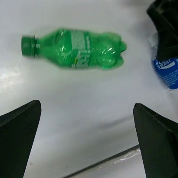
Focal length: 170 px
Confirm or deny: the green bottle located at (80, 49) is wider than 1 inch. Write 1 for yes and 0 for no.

1

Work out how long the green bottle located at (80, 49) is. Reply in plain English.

End to end, the green bottle located at (80, 49) spans about 6.1 inches.

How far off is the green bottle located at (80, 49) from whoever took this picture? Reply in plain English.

From where the picture was taken, the green bottle located at (80, 49) is about 9.9 inches away.

